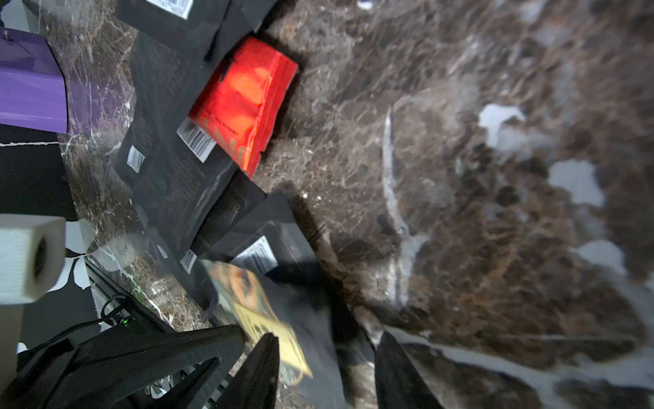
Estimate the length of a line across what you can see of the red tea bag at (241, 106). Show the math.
Actual span ≈ 5.2 cm
Opposite edges: (220, 145), (274, 49)
Span in pixels = √((274 − 220)² + (145 − 49)²) = 110 px
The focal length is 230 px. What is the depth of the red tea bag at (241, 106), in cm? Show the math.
Distance = focal length × actual span / span in pixels = 230 × 5.2 / 110 = 10.9 cm
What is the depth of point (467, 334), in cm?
8.3
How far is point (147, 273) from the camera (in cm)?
26.7
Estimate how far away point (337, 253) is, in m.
0.109
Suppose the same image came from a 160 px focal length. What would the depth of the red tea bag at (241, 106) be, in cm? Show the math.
Distance = focal length × actual span / span in pixels = 160 × 5.2 / 110 = 7.6 cm
